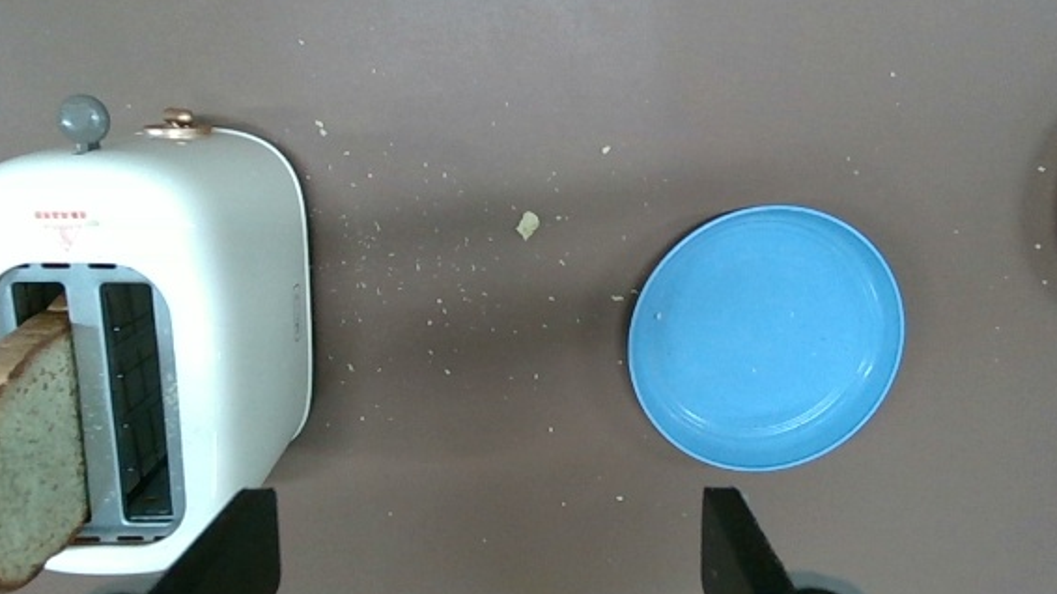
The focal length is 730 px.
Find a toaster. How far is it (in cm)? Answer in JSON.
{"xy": [169, 232], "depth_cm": 34.2}
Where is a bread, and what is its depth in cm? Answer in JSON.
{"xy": [12, 488], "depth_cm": 31.4}
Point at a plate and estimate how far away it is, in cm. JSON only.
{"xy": [766, 335], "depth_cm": 52.7}
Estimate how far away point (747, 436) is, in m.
0.539
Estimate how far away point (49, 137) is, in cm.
48.3
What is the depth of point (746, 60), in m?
0.493
